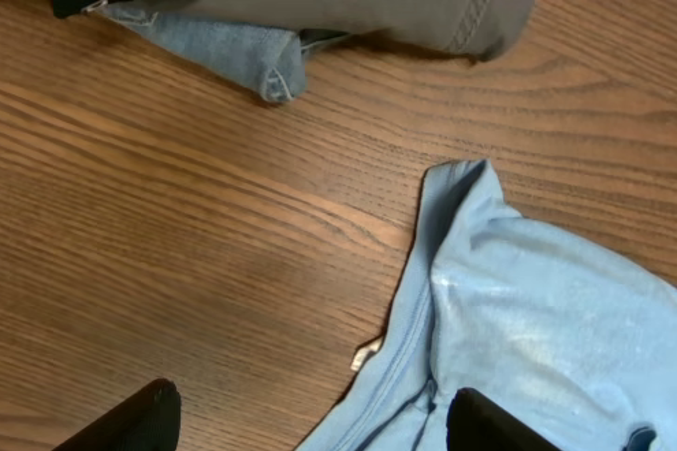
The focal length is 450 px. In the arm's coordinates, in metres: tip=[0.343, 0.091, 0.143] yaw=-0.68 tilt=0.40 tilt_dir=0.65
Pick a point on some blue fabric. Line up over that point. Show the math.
Blue fabric: pixel (256, 55)
Spot straight below the gripper: (288, 288)
Gap right in the image ≈ -0.017 m
Gap up in the image ≈ 0.111 m
Image right, in the arm's axes = (cos(yaw), sin(yaw)) = (cos(-0.68), sin(-0.68)) = (0.778, -0.629)
Image up, in the arm's axes = (-sin(yaw), cos(yaw)) = (0.629, 0.778)
Move = gap right · image right + gap up · image up = -0.017 · (0.778, -0.629) + 0.111 · (0.629, 0.778) = (0.057, 0.097) m
New position = tip + move = (0.343, 0.091) + (0.057, 0.097) = (0.400, 0.188) m
Length of the move = √(0.057² + 0.097²) = 0.113 m
Lined up already (within 0.02 m)? 0.113 ≥ 0.02, so no
